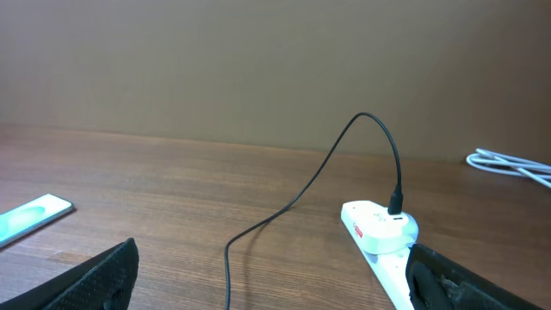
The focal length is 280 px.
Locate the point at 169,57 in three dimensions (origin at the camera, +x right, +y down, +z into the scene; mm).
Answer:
(-220, -206, 590)

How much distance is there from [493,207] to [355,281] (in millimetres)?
294

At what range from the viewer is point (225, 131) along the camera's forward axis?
25.37 inches

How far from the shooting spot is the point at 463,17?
0.474 m

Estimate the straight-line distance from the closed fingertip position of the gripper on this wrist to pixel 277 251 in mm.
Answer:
269

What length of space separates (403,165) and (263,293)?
0.405 m

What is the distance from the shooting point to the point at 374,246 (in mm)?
305

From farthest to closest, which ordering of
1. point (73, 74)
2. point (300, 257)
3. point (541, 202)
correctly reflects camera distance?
point (73, 74), point (541, 202), point (300, 257)

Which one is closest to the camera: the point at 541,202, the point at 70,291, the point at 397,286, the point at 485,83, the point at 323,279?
the point at 70,291

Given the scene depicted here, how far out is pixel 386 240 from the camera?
0.301 m

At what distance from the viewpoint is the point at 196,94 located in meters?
0.616

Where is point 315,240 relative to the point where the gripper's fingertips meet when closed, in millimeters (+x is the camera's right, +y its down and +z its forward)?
(56, 79, 272)

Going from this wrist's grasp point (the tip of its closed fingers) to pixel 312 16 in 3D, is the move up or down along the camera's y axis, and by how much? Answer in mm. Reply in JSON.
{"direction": "up", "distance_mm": 288}

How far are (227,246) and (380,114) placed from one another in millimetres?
403

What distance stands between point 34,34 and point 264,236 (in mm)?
687

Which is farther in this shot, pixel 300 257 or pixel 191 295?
pixel 300 257

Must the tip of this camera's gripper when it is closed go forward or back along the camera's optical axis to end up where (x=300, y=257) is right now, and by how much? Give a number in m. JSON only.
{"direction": "forward", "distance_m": 0.245}

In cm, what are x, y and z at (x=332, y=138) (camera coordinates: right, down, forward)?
(13.0, -3.5, 60.9)

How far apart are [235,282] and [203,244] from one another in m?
0.075

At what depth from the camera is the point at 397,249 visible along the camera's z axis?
1.007 feet

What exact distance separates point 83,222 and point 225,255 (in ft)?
0.701

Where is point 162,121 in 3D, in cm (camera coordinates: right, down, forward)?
(-26.2, -7.7, 66.0)

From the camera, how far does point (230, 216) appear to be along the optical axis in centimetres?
40.8

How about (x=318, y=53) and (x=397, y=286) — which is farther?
(x=318, y=53)

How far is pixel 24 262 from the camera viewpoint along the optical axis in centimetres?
32.3

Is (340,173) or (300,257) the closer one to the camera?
(300,257)

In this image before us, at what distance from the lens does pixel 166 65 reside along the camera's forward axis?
59.9 cm
